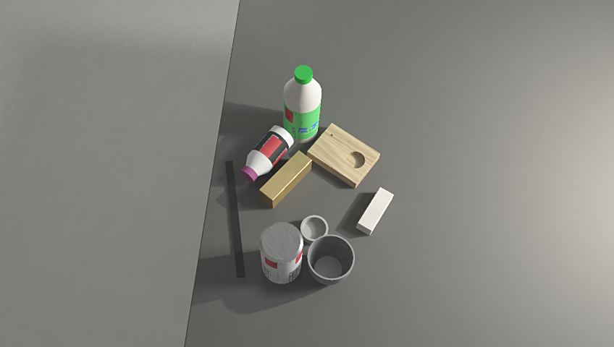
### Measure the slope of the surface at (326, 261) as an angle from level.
0 degrees

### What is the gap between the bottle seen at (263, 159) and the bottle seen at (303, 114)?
1.1 cm

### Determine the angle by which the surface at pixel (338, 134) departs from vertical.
90 degrees

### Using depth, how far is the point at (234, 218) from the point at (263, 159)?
11.7 cm

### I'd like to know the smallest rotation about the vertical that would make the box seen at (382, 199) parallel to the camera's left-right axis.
58 degrees

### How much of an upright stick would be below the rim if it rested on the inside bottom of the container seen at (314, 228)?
1.4 cm

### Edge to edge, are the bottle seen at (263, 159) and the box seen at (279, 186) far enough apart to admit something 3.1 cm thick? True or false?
False

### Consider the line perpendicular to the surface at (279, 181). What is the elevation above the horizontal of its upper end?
90 degrees

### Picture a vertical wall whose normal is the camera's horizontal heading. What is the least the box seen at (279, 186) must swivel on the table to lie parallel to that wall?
50 degrees

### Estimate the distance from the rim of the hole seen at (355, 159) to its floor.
1.1 cm

